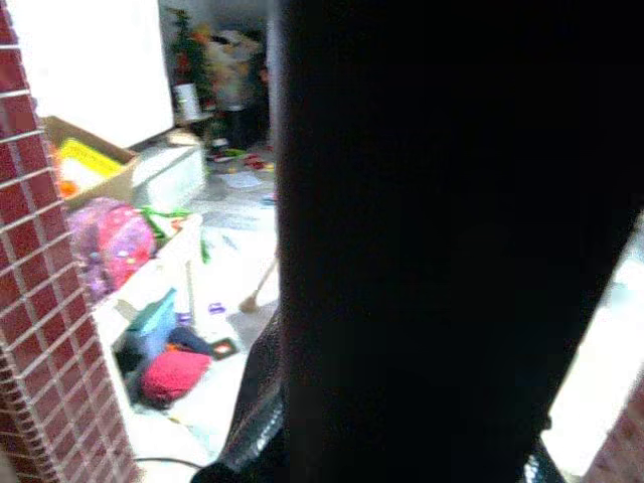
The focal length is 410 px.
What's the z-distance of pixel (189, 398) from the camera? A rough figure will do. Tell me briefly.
About 111 cm from the camera.
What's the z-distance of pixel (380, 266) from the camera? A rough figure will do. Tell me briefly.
About 6 cm from the camera.
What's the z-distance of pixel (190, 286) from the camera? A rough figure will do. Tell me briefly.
About 121 cm from the camera.
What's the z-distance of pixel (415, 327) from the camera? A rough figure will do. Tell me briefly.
About 6 cm from the camera.
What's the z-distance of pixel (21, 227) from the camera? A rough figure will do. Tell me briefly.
About 53 cm from the camera.
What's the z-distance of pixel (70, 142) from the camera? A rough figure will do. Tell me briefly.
About 106 cm from the camera.
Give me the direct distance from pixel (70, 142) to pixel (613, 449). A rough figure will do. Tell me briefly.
~133 cm
